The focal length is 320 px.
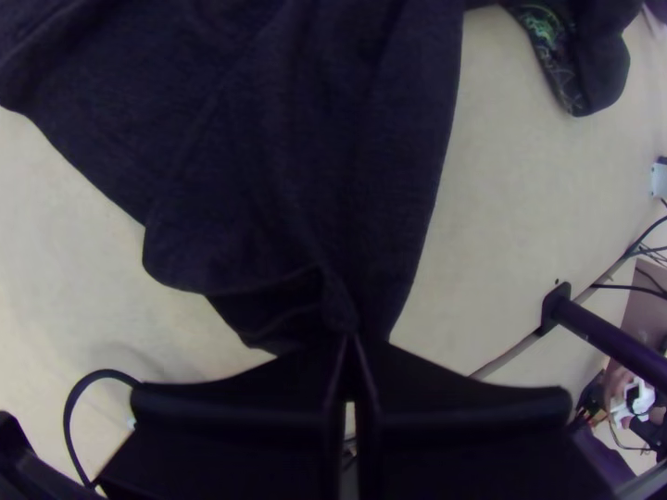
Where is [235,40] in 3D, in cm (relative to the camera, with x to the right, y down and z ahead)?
(-5.4, -11.3, 13.9)

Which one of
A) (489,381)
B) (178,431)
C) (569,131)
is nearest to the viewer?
(178,431)

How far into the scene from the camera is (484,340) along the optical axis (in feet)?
0.846

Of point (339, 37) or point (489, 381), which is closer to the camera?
point (339, 37)

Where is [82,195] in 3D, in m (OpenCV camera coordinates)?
(-0.142, -0.031, 0.138)

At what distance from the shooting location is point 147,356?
176mm

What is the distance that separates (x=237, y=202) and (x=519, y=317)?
0.866 feet

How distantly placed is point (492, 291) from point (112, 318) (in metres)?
0.282

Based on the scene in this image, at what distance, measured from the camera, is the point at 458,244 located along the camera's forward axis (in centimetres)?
21.6

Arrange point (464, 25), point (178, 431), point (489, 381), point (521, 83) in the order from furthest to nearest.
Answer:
1. point (489, 381)
2. point (521, 83)
3. point (464, 25)
4. point (178, 431)

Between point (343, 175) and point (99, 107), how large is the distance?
14.8 cm

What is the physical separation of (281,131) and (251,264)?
0.247 feet

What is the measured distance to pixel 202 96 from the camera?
5.73 inches

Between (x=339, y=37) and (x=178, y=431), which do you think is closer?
(x=178, y=431)

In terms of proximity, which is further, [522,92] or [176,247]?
[522,92]

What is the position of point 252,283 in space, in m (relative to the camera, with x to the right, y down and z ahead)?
(-0.046, 0.019, 0.175)

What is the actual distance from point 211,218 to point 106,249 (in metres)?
0.068

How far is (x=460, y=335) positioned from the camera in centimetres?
24.5

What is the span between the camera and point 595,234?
10.73 inches

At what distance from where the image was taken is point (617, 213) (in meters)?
0.280

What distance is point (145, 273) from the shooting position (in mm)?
162

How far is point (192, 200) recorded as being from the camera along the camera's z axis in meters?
0.160

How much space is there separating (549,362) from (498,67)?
0.341m
